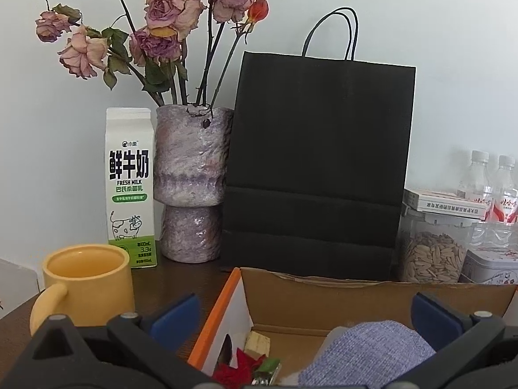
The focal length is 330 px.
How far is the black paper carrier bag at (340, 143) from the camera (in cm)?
46.5
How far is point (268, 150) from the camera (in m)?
0.456
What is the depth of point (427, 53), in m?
0.517
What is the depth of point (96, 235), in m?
0.600
